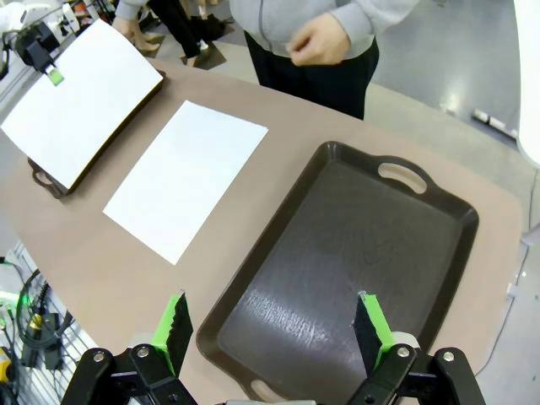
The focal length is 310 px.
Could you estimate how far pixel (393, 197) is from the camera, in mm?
454 mm
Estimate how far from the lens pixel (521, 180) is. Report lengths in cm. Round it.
132 cm
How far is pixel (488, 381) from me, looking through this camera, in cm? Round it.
94 cm
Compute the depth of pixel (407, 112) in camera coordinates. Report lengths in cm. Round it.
159 cm
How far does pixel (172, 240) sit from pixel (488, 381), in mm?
1408 mm
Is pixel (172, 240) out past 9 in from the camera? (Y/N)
Y
